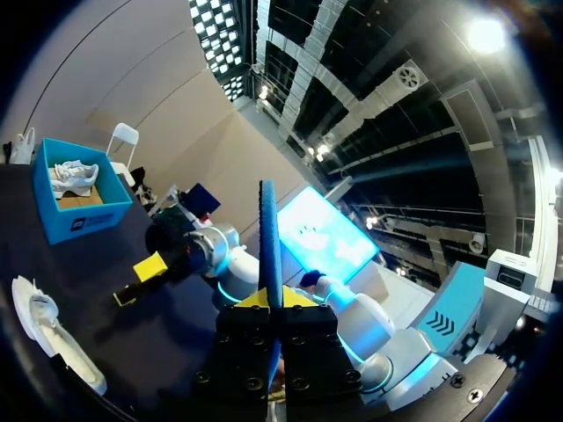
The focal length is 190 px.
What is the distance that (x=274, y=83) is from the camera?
21.571 ft

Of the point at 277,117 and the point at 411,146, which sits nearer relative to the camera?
the point at 411,146

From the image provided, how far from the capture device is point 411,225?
6.08 m

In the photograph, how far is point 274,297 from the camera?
93mm

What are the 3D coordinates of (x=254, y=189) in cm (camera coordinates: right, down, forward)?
(-30.8, -31.4, 224.9)

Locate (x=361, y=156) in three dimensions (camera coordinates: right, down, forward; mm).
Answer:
(3165, -2271, 6529)

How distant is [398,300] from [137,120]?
4285mm

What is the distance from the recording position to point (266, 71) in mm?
6197

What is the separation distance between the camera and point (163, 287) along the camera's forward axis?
0.59 m

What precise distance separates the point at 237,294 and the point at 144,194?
6.998 feet

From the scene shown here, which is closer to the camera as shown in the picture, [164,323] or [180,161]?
[164,323]

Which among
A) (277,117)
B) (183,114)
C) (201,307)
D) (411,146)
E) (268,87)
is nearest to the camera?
(201,307)

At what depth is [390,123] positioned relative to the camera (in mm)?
4323

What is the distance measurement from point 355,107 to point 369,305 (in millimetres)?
5639

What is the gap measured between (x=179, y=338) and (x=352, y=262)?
1440 mm

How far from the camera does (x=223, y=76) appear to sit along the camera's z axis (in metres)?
6.21

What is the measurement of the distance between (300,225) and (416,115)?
179.09 inches

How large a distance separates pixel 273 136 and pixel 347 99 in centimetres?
493.2

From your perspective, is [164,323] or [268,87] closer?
[164,323]

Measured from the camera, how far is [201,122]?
7.092 ft

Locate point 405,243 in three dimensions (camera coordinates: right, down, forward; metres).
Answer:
(5.771, 1.330, 7.119)

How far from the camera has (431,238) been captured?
17.292ft

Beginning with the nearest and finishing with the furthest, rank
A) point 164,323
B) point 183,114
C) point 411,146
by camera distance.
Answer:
point 164,323
point 183,114
point 411,146
